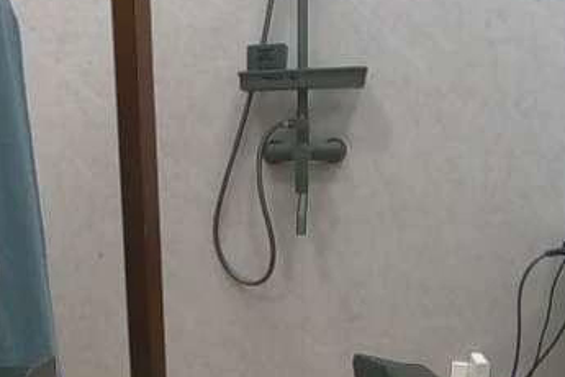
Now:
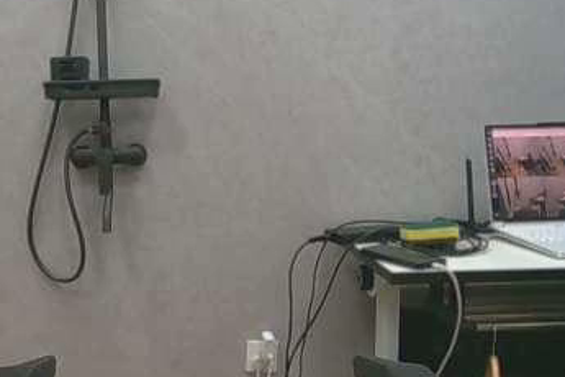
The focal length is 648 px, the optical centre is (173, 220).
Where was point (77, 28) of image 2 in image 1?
[275, 13]
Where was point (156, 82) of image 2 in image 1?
[360, 71]
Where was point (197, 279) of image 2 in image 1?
[397, 289]
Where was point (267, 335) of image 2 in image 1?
[479, 357]
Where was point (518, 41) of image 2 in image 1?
out of view
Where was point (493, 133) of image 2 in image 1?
out of view
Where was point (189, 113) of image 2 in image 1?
[396, 105]
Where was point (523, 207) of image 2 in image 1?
out of view
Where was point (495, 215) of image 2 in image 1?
out of view
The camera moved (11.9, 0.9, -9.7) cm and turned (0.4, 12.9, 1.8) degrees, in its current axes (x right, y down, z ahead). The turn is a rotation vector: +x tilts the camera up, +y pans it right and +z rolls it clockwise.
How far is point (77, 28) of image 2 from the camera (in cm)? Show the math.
In image 1: (275, 13)
Lens distortion: small
Corrected for the turn = (275, 13) rotated by (-0.4, -12.9, -1.8) degrees = (122, 19)
Shift in x = 122 - 77 = 45 px
Pixels from centre = 122 - 173 = -51 px
Depth = (focal length * move right - pixels from centre * move ahead) / shift = (648 * 11.9 - (-51) * (-9.7)) / 45 = (7711.2 - 494.7) / 45 = 7216.5 / 45 = 160.4 cm
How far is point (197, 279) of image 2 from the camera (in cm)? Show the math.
In image 1: (397, 289)
Lens distortion: small
Corrected for the turn = (397, 289) rotated by (-0.4, -12.9, -1.8) degrees = (245, 286)
Shift in x = 245 - 197 = 48 px
Pixels from centre = 245 - 173 = 72 px
Depth = (focal length * move right - pixels from centre * move ahead) / shift = (648 * 11.9 - 72 * (-9.7)) / 48 = (7711.2 - (-698.4)) / 48 = 8409.6 / 48 = 175.2 cm
